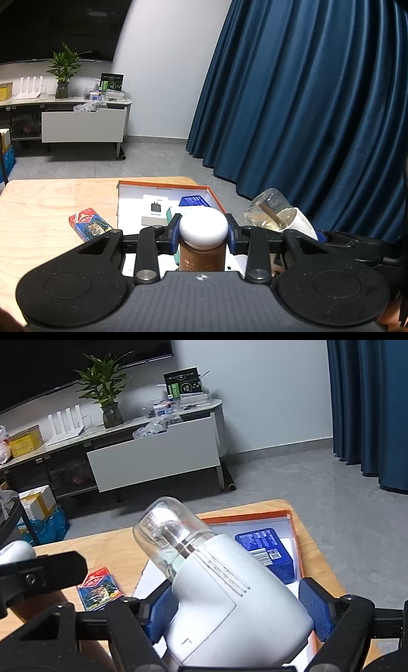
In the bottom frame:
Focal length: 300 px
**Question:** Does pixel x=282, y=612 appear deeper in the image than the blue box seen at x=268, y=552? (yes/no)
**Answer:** no

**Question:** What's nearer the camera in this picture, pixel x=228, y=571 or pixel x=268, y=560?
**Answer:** pixel x=228, y=571

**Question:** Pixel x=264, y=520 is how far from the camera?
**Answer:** around 44 centimeters

